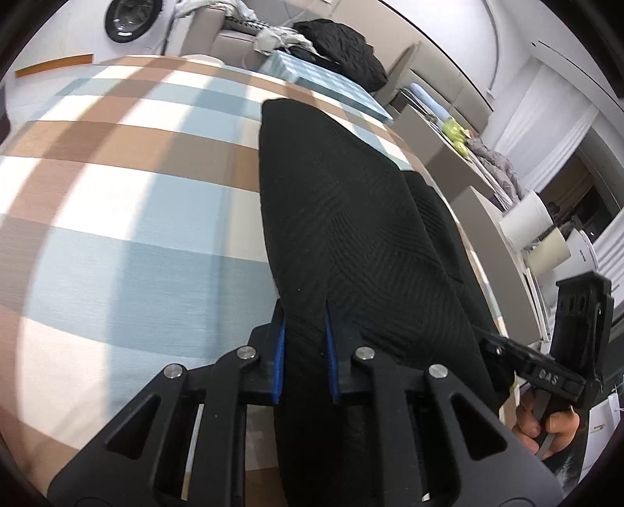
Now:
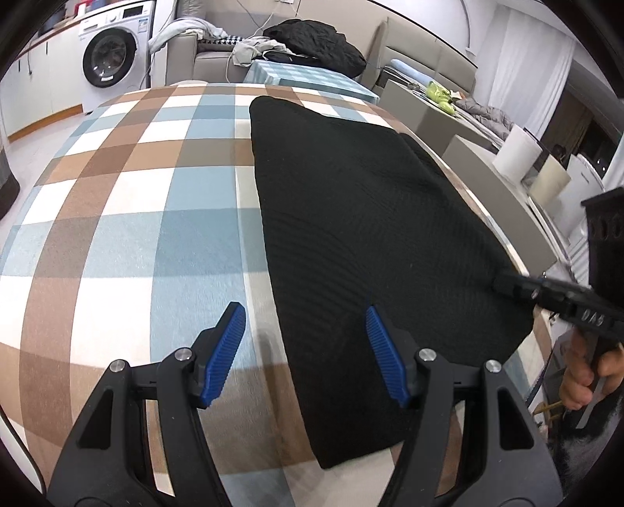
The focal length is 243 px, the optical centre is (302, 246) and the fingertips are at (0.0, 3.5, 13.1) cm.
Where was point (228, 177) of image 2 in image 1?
[216, 203]
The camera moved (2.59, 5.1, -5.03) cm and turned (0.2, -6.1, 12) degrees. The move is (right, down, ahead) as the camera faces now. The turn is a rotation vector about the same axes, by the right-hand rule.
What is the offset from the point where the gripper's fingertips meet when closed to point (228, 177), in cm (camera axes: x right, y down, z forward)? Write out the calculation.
Same point in image 1: (216, 203)
Lens distortion: too large to triangulate
Depth ≈ 24.1 cm
Right of the camera ≈ -7.8 cm
Down from the camera ≈ -7.2 cm
Offset = (right, down, depth) − fingertips = (-7.8, -7.2, 24.1) − (0.0, 3.5, 13.1) = (-7.8, -10.7, 11.0) cm
Between the fingers? no
